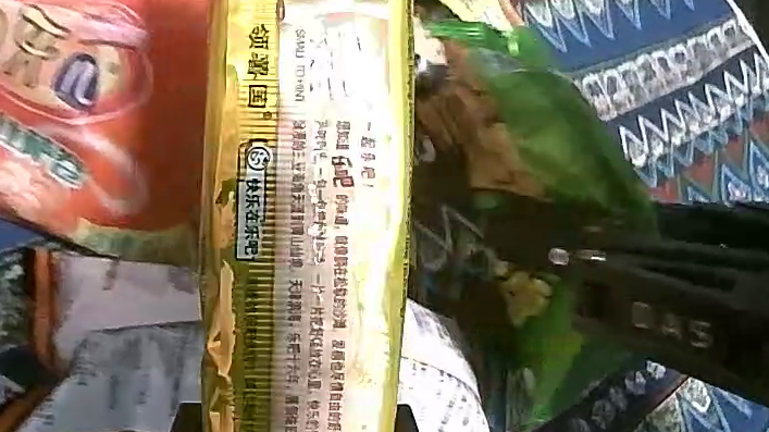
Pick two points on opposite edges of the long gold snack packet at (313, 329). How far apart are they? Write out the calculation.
Real size ≈ 2.9 cm
Opposite edges: (207, 323), (400, 335)
Size in the image = √((400 - 207)² + (335 - 323)²) = 193 px
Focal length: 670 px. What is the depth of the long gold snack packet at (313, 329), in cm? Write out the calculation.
Distance = focal length × real size / size in the image = 670 × 2.9 / 193 = 10.1 cm
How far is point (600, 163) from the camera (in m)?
0.18
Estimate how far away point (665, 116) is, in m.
0.32
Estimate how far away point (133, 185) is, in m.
0.19
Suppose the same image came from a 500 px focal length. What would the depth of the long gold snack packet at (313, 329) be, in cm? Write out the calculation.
Distance = focal length × real size / size in the image = 500 × 2.9 / 193 = 7.5 cm
